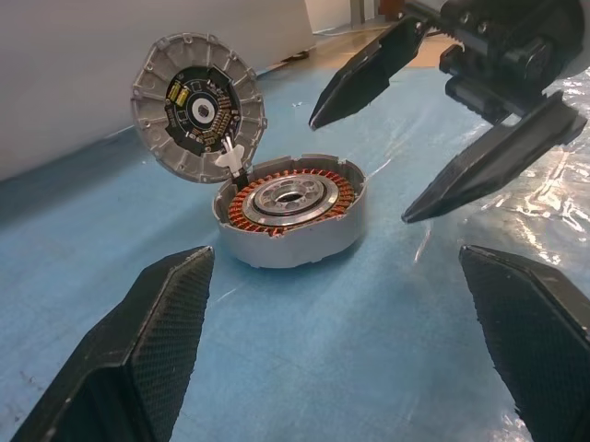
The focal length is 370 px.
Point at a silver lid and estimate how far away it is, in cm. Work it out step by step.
Pixel: (197, 96)
Opposite edges: (137, 77), (260, 138)
Size in the image = sqrt((260 - 137)^2 + (138 - 77)^2) = 137 px
Physical size ≈ 8.6 cm
Depth = focal length * physical size / size in the image = 370 * 8.6 / 137 = 23.2 cm
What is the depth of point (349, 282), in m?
0.195
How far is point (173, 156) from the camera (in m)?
0.220
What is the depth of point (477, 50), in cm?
15.6
